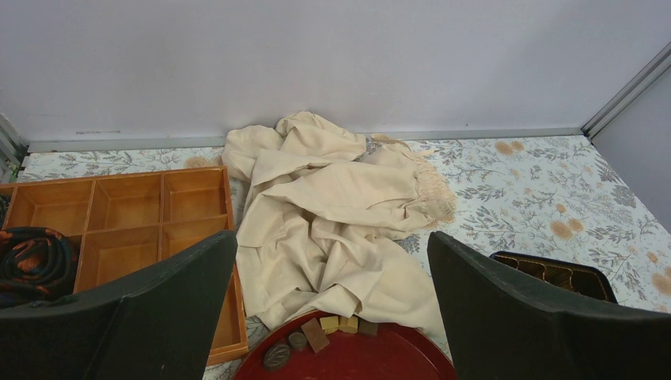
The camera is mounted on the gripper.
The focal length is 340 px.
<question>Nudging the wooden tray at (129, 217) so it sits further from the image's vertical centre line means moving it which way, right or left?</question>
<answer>left</answer>
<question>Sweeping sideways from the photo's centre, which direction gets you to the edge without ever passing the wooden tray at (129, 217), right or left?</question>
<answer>right</answer>
